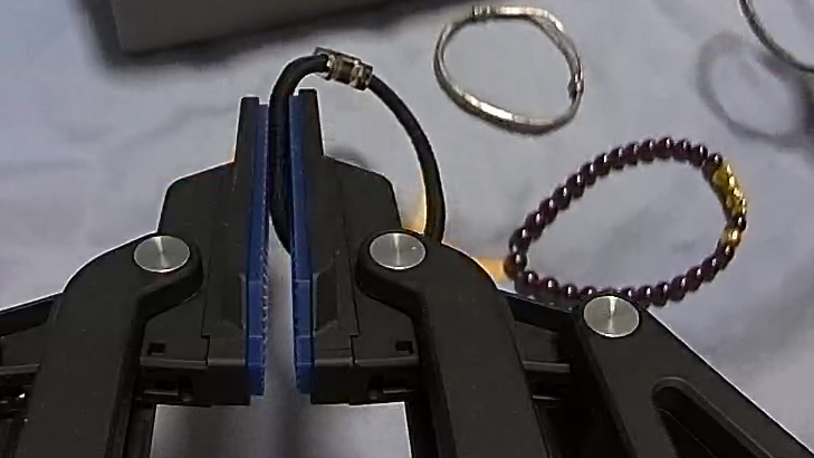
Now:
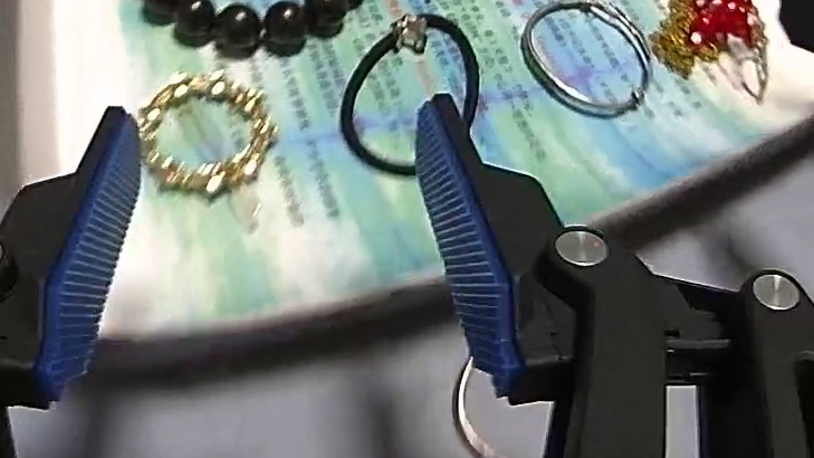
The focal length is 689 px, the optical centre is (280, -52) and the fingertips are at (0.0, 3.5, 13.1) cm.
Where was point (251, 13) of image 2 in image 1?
out of view
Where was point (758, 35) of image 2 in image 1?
out of view
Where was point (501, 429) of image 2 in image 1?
[478, 83]
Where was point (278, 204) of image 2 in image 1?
out of view
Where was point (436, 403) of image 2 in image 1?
[420, 63]
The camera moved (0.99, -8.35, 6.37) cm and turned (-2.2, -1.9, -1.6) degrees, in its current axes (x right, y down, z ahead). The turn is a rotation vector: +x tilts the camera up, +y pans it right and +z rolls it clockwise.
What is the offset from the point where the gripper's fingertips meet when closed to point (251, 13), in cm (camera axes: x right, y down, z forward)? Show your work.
Same point in image 1: out of view, so can't triangulate
Depth ≈ 21.5 cm
Right of the camera = (x − centre x) × depth ÷ focal length = (251 − 280) × 21.5 ÷ 689 = -0.9 cm
Down from the camera = (y − centre y) × depth ÷ focal length = (13 − (-52)) × 21.5 ÷ 689 = 2.0 cm
Offset = (right, down, depth) − fingertips = (-0.9, 2.0, 21.5) − (0.0, 3.5, 13.1) = (-0.9, -1.5, 8.4) cm
Between the fingers? no
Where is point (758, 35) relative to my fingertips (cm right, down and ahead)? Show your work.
Same point in image 1: out of view, so can't triangulate
Depth ≈ 21.9 cm
Right of the camera ≈ 18.6 cm
Down from the camera ≈ 3.4 cm
Offset = (right, down, depth) − fingertips = (18.6, 3.4, 21.9) − (0.0, 3.5, 13.1) = (18.6, -0.1, 8.8) cm
Between the fingers? no
